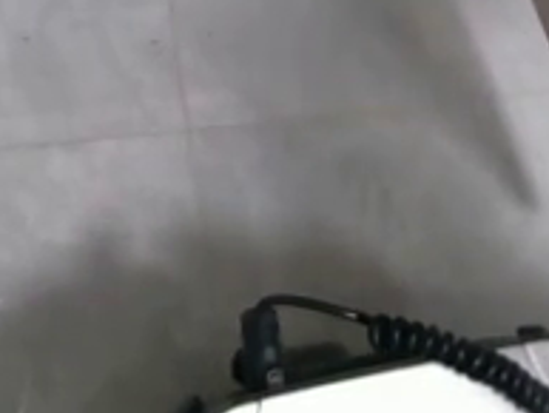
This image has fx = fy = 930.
lens-to-spot at (237, 252) distance ... 80.0 centimeters
direct distance the spot at (27, 357)–the spot at (322, 29) ... 38.6 centimeters
the spot at (7, 340) or the spot at (322, 29) in front ... the spot at (7, 340)
